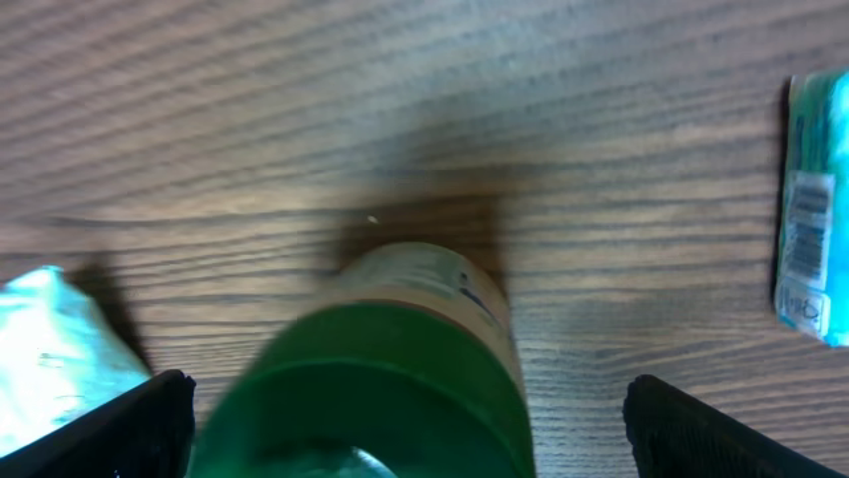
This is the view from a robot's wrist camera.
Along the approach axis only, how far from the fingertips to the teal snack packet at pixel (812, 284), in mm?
~33 mm
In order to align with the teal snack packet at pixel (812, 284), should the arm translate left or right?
right
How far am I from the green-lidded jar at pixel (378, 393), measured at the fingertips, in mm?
~31 mm
